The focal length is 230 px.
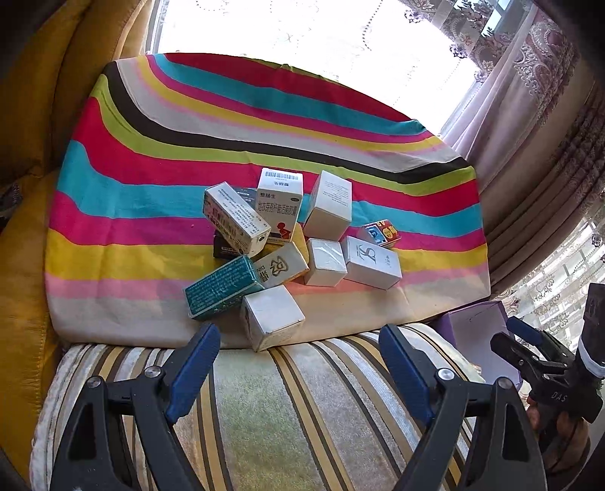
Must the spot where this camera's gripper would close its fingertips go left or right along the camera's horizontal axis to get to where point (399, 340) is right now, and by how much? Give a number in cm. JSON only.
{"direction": "right", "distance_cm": 4.5}

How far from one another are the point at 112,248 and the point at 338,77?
0.689 m

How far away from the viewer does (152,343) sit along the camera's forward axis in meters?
0.174

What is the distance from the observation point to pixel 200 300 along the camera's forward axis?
0.611 ft

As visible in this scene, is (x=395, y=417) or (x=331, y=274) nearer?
(x=395, y=417)

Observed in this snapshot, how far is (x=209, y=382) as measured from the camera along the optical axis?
14.3cm

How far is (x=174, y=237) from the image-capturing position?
24.1 cm

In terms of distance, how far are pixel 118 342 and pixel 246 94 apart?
0.579 meters

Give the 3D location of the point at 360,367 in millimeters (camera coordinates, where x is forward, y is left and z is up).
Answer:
(179, -53, -90)

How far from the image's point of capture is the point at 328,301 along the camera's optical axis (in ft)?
0.869

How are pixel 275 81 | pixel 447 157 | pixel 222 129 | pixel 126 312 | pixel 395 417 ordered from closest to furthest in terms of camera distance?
1. pixel 395 417
2. pixel 126 312
3. pixel 222 129
4. pixel 275 81
5. pixel 447 157

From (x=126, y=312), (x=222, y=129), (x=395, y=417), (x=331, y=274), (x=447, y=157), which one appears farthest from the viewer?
(x=447, y=157)

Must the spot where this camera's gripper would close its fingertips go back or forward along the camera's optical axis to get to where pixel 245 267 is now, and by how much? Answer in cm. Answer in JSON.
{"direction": "forward", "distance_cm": 5.9}

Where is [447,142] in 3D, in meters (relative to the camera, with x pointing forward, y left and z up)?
(0.596, -0.506, 0.402)

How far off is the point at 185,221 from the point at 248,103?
0.408 meters

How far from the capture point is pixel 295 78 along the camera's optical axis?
0.473 meters

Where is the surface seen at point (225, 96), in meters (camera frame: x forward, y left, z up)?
(0.439, 0.175, 0.396)

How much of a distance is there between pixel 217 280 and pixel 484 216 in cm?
114.5

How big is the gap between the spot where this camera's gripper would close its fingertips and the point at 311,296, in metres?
0.130

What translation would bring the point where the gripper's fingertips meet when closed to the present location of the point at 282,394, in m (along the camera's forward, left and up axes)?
(0.014, 0.011, -0.059)

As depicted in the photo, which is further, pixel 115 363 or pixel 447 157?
pixel 447 157

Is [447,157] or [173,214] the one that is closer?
[173,214]

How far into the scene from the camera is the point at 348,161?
0.498 metres

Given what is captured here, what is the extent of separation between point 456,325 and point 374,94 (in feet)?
2.325

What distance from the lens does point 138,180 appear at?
0.262 meters

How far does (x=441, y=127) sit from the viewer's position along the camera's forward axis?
2.239 ft

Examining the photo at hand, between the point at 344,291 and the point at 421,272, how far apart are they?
0.171 metres
